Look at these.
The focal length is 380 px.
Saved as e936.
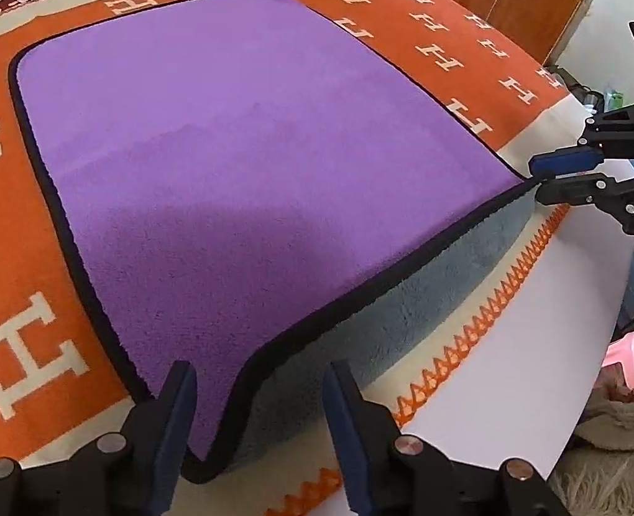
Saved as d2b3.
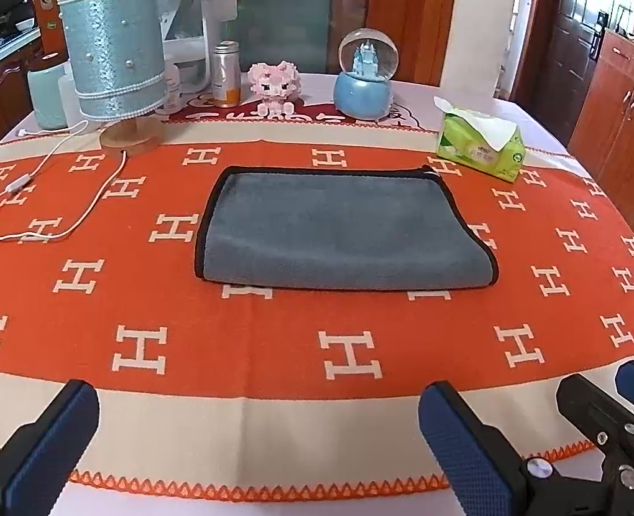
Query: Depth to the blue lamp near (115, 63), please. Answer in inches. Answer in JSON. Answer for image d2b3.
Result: {"estimate_in": 14.9}
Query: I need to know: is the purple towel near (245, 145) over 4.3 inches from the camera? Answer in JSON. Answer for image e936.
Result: {"estimate": true}
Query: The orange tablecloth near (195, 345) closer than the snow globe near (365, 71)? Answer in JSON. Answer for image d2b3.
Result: {"estimate": true}
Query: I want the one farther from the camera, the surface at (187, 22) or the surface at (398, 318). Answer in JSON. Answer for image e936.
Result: {"estimate": "surface at (187, 22)"}
